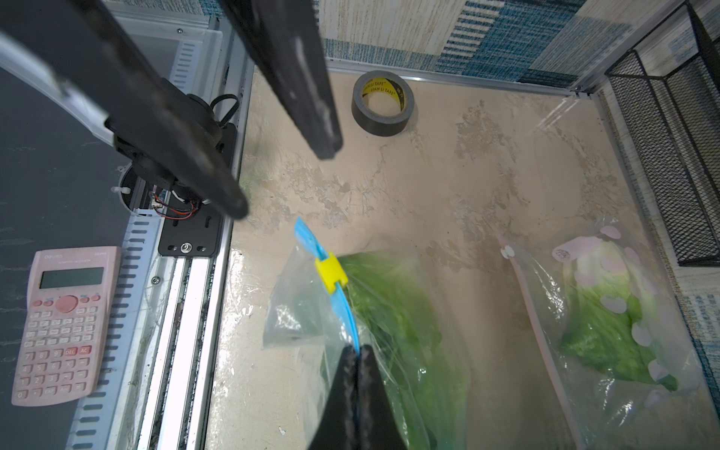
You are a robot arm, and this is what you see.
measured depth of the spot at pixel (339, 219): 38.4 centimetres
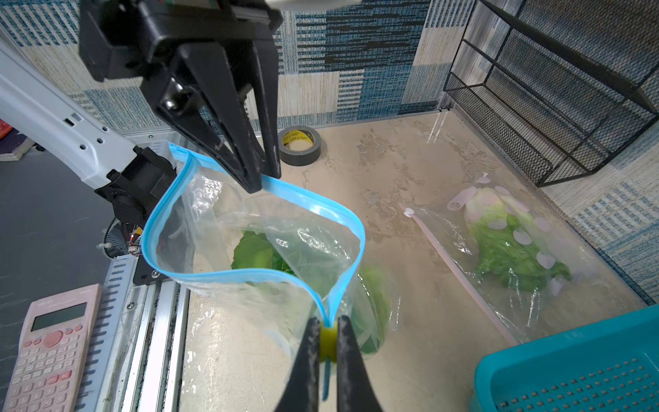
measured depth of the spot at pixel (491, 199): 41.2 centimetres
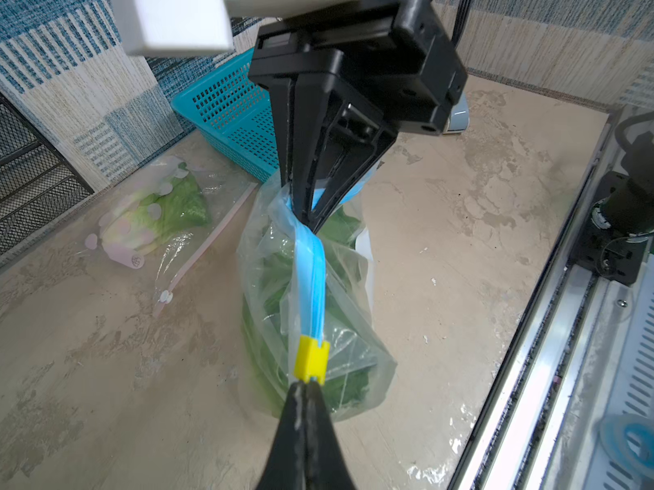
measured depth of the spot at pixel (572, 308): 38.9 centimetres
